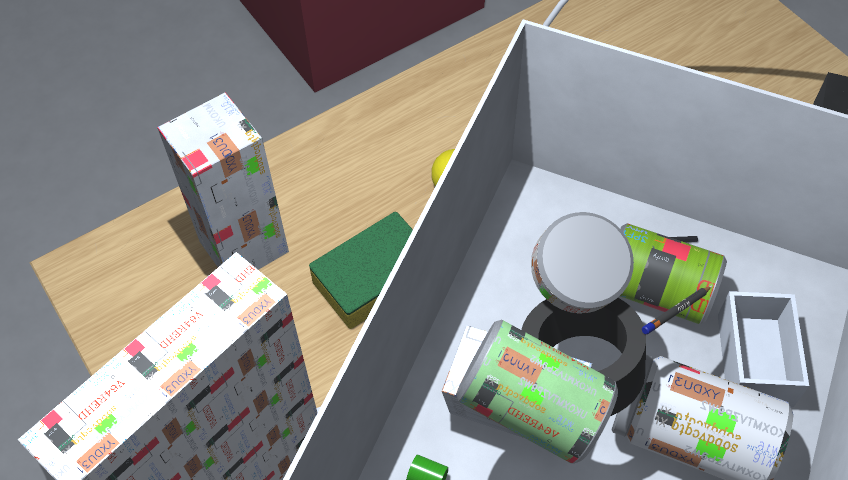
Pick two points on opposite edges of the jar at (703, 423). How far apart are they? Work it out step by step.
Actual size ≈ 8.4 cm
Endpoints: (688, 465), (720, 378)
Apparent size = √((720 - 688)² + (465 - 378)²) = 93 px
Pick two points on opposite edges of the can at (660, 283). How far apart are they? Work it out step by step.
Actual size ≈ 7.1 cm
Endpoints: (653, 307), (675, 240)
Apparent size = √((675 - 653)² + (307 - 240)²) = 71 px
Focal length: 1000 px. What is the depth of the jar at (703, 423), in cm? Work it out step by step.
Distance = focal length × actual size / apparent size = 1000 × 8.4 / 93 = 90.3 cm
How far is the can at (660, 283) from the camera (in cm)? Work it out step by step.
Distance = focal length × actual size / apparent size = 1000 × 7.1 / 71 = 100.0 cm
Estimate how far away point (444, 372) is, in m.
1.012
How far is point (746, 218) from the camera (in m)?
1.071
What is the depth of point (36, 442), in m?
0.648
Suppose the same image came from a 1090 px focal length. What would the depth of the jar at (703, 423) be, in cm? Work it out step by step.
Distance = focal length × actual size / apparent size = 1090 × 8.4 / 93 = 98.5 cm
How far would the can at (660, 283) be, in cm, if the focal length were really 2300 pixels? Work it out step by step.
Distance = focal length × actual size / apparent size = 2300 × 7.1 / 71 = 230.0 cm
